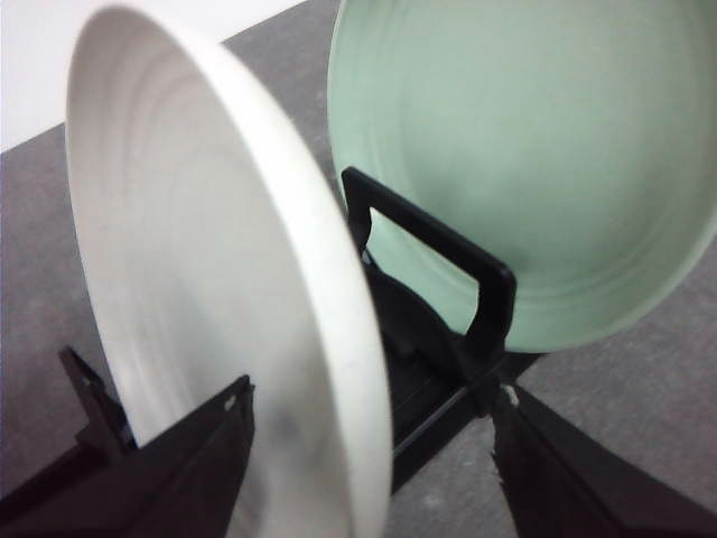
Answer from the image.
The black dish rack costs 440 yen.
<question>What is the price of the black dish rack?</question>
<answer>The black dish rack costs 440 yen.</answer>
<question>Tell me the distance from the viewpoint to the matte cream white plate at [223, 291]. [meters]</question>
<answer>It's 0.185 m away.</answer>
<question>how far between the pale green plate at [538, 168] and the matte cream white plate at [223, 291]
[meters]</question>
<answer>Roughly 0.150 m in a straight line.</answer>
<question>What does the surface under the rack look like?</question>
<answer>It is dark grey with a fine, mottled speckle.</answer>
<question>which is deeper the spot at [337, 331] or the spot at [571, 25]</question>
<answer>The spot at [571, 25] is further away.</answer>
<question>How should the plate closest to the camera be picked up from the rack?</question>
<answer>Grip its rim gently and lift it straight out.</answer>
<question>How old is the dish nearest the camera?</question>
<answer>Can't tell from the photo.</answer>
<question>At what distance from the camera does the pale green plate at [538, 168] appear? [meters]</question>
<answer>Roughly 0.235 m from the viewpoint.</answer>
